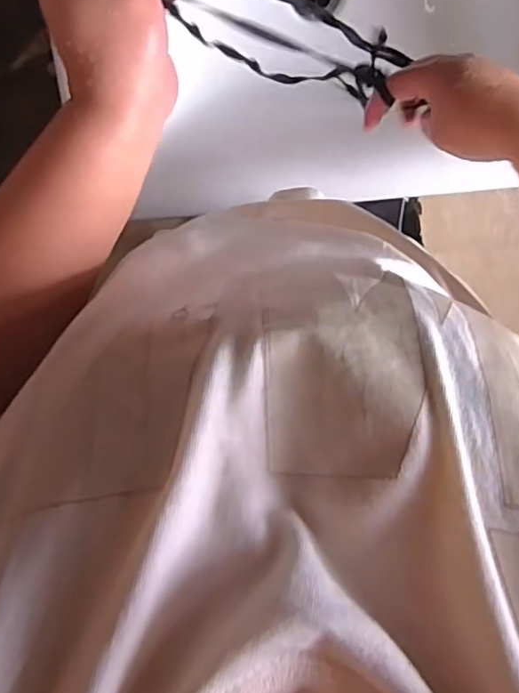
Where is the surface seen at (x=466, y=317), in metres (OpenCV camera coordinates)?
(0.089, -0.013, 0.261)

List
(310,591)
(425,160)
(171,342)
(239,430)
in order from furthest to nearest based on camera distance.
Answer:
(425,160), (171,342), (239,430), (310,591)

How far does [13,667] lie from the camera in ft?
0.619

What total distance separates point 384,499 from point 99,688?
0.305 feet

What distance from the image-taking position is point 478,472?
0.701 feet

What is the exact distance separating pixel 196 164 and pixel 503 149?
1.094 ft

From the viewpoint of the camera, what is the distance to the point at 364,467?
21.5 centimetres

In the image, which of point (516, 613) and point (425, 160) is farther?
point (425, 160)

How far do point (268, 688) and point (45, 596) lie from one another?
6.8cm

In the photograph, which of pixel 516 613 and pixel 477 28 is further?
pixel 477 28

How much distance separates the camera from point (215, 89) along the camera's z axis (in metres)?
0.601

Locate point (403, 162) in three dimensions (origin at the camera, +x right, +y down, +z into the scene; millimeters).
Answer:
(146, -186, 591)

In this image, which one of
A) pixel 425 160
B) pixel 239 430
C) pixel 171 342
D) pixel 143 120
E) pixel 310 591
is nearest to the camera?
pixel 310 591

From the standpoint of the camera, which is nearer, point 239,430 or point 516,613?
point 516,613

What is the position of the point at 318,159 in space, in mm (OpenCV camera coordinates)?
(62, -195, 618)

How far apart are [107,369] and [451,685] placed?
152mm

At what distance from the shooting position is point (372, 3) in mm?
654

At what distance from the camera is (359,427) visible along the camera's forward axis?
22.0 centimetres

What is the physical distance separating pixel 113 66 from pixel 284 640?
0.898ft

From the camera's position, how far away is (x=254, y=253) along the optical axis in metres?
0.372

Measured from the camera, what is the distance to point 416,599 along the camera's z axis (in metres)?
0.201

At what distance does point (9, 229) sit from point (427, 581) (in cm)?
26.7

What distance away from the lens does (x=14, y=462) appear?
0.238 m
